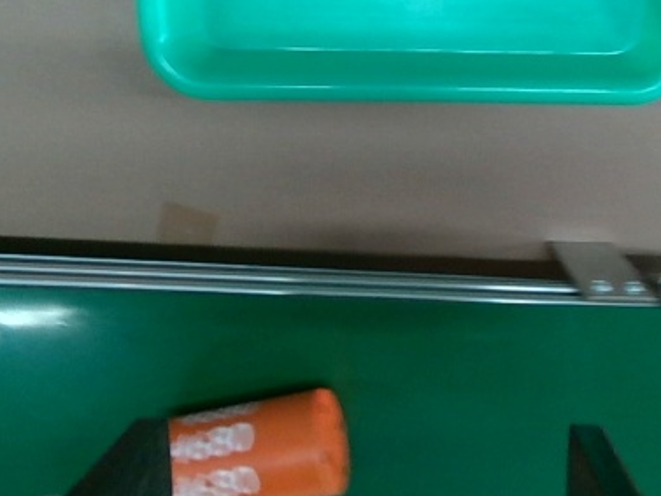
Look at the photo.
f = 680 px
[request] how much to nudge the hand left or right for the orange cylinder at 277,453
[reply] left 4.8cm
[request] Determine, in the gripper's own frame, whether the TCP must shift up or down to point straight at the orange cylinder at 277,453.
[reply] down
